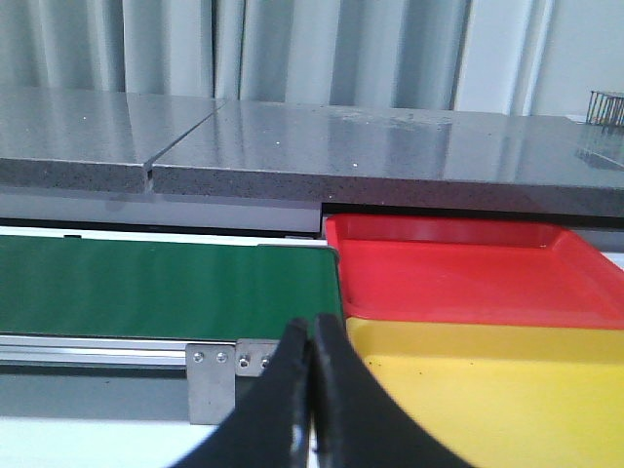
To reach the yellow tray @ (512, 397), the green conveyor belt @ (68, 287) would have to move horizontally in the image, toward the right.
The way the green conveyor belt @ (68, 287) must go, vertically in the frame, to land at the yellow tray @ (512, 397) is down.
